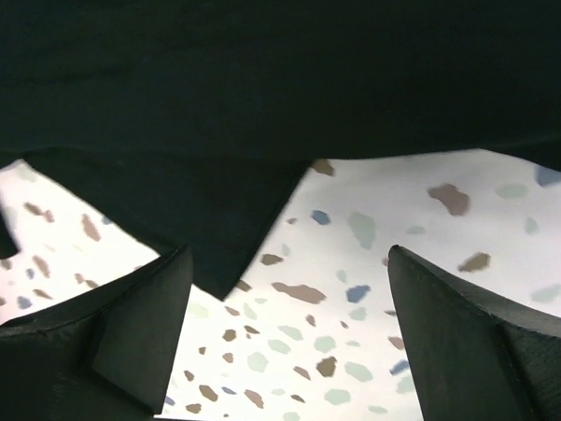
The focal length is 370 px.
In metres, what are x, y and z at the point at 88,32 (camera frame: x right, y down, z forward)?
(-0.092, -0.085, 0.177)

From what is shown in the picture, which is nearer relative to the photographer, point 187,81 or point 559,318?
point 559,318

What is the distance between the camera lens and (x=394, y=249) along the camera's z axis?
14.3 centimetres

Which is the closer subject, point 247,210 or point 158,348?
point 158,348

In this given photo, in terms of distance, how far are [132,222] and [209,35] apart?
0.407 ft

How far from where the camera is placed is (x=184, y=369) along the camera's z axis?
0.284 m

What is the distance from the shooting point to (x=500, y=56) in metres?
0.130

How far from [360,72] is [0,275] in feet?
1.066

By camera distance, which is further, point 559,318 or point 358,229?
point 358,229

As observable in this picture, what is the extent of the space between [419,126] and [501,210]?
0.173 feet

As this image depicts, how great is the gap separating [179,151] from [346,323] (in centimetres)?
13.4

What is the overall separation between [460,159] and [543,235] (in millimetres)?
51

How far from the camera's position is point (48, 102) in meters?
0.202

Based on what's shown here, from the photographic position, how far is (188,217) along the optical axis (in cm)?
21.2

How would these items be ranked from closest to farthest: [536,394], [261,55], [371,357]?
[536,394] < [261,55] < [371,357]

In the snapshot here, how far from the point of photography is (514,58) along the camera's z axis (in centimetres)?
12.9

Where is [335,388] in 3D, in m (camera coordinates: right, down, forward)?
(0.037, 0.118, 0.241)

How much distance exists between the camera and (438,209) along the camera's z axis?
0.542ft

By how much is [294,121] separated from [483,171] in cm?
8.4

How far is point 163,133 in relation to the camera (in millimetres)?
190

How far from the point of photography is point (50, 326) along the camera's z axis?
70 millimetres

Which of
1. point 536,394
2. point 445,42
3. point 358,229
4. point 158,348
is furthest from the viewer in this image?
point 358,229

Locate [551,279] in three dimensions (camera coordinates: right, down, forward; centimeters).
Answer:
(12.4, 3.2, 16.2)
